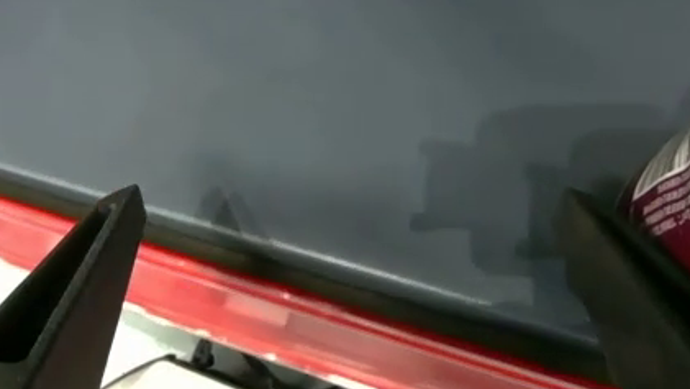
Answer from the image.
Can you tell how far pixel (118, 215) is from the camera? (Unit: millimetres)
I'd say 106 mm.
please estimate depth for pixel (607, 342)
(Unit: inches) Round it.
Estimated at 4 in.
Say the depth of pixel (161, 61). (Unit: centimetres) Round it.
Close to 16 cm.
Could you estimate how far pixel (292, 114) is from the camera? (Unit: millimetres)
Pixel (292, 114) sits about 153 mm away.
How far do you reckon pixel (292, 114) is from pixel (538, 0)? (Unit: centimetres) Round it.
Just about 8 cm.
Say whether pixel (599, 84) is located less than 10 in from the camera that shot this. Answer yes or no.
yes
